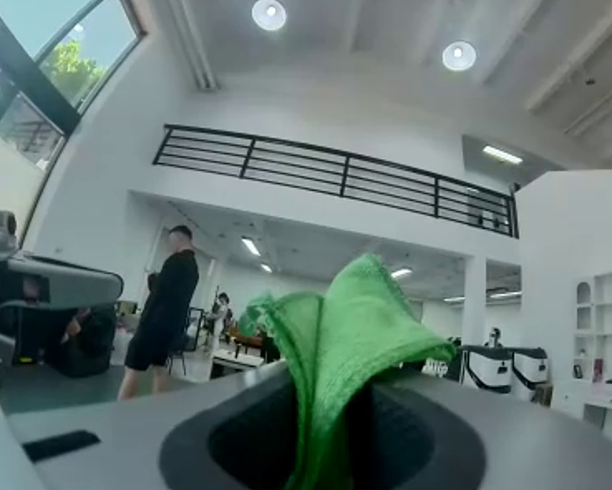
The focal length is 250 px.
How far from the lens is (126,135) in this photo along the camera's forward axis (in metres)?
2.898

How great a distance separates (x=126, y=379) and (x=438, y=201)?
4337mm

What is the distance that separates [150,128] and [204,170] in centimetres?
112.0

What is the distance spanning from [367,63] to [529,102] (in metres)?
3.627

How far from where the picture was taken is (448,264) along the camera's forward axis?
4311mm

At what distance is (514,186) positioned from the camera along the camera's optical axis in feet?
11.786

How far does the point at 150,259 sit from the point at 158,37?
3.506m

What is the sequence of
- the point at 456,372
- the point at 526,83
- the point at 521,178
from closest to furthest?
the point at 456,372 < the point at 526,83 < the point at 521,178

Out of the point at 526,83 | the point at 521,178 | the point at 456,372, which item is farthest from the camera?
the point at 521,178

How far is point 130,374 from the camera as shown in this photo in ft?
5.178

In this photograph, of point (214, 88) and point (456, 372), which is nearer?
point (456, 372)

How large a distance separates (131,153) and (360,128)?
3554mm

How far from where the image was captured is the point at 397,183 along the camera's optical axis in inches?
141.61

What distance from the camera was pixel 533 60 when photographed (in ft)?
9.454

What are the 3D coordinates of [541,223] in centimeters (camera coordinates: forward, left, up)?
(269.6, -336.2, 29.7)

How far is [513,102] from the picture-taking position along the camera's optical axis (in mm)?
3916

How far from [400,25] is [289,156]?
10.424ft

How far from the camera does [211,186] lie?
328.8 cm

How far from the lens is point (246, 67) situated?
3968 millimetres

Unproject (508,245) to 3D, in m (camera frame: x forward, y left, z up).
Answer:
(3.193, -3.149, -0.014)

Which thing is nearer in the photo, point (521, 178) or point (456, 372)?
point (456, 372)

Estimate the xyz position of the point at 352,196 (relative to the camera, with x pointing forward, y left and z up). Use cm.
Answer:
(352.1, -66.7, 69.9)
